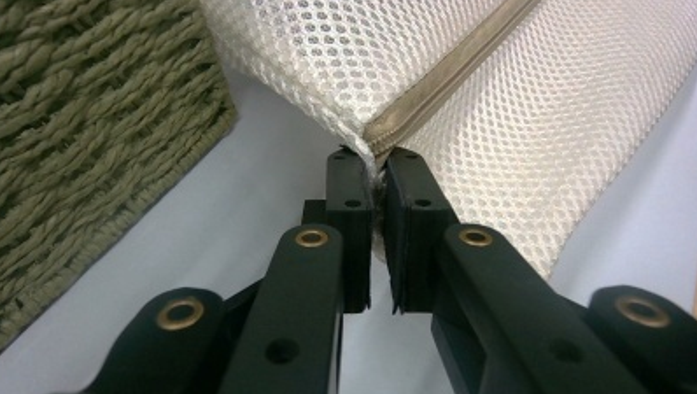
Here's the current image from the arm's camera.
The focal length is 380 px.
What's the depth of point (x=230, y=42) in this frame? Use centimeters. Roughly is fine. 12 centimeters
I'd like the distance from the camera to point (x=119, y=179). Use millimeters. 131 millimeters
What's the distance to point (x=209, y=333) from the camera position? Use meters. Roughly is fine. 0.06 meters
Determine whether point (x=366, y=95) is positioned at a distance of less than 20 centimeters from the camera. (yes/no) yes
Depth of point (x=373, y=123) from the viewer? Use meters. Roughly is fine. 0.11 meters
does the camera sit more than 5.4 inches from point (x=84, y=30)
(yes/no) no
